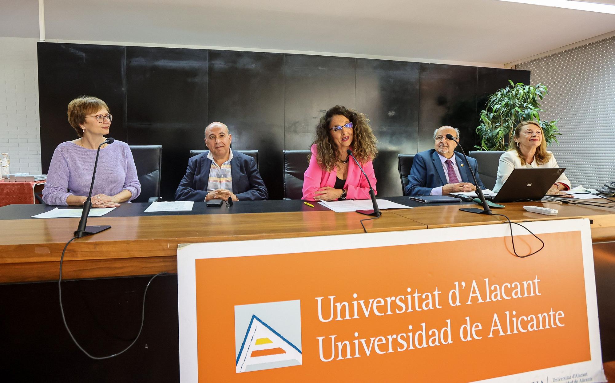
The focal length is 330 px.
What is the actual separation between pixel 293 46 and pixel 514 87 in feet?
10.5

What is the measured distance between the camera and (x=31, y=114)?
473cm

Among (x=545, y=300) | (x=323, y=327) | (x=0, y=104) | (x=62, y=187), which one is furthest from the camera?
(x=0, y=104)

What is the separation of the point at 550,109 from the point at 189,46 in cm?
617

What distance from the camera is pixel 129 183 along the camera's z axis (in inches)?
83.8

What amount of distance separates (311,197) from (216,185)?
2.93ft

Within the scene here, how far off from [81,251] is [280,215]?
2.17ft

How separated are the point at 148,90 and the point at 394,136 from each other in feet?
10.0

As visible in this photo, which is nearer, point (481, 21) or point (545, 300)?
point (545, 300)

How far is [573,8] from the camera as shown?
361 cm

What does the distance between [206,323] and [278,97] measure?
3471 millimetres

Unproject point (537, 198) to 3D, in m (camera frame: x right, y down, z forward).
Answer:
(1.22, 0.04, 1.75)

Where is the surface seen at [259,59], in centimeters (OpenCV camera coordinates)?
(-57, -157, 391)

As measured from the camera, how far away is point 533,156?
258 cm

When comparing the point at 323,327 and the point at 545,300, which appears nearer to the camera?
the point at 323,327

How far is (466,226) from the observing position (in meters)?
1.11

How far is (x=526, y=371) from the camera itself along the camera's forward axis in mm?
1075

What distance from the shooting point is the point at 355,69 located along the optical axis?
4.21 meters

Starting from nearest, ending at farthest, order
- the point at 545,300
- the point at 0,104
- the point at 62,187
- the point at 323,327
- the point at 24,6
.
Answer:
the point at 323,327
the point at 545,300
the point at 62,187
the point at 24,6
the point at 0,104

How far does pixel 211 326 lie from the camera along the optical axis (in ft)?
2.93

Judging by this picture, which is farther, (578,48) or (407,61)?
(578,48)

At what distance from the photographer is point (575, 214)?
1.29 m

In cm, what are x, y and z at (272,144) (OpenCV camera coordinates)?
(-43, -58, 405)
